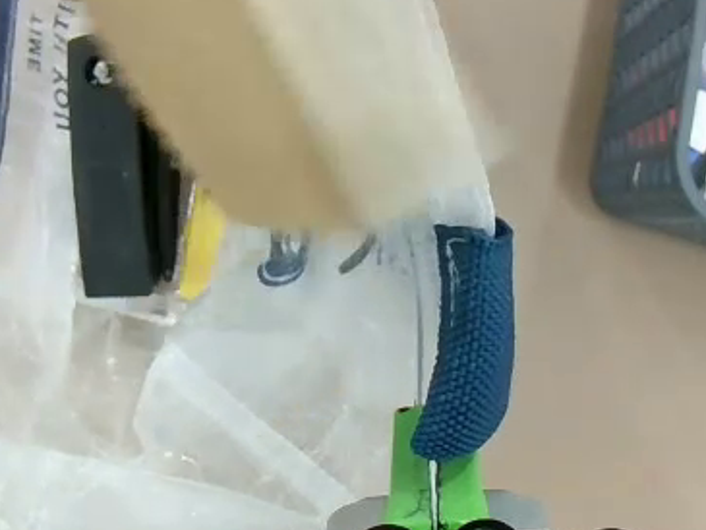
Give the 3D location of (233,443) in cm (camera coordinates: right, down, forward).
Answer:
(-6.1, 9.1, 34.4)

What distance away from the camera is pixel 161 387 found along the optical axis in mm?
345

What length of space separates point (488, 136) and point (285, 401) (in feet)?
0.555

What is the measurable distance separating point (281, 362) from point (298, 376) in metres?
0.011

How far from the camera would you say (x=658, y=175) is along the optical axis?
0.243m

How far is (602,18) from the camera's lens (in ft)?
1.144

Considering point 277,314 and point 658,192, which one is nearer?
point 658,192

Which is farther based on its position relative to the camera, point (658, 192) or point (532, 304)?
point (532, 304)

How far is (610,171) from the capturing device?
0.316 meters

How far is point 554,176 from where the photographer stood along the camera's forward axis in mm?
350

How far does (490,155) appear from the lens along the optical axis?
1.146 feet

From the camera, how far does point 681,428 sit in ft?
1.157

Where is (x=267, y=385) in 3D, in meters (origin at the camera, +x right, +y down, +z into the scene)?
(-0.043, 0.060, 0.344)

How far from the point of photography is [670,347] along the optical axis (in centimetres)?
35.2

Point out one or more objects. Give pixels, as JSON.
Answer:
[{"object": "navy strap", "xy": [467, 341]}]

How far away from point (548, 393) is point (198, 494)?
190mm

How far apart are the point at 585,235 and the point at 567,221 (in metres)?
0.012

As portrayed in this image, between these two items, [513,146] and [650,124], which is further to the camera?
[513,146]
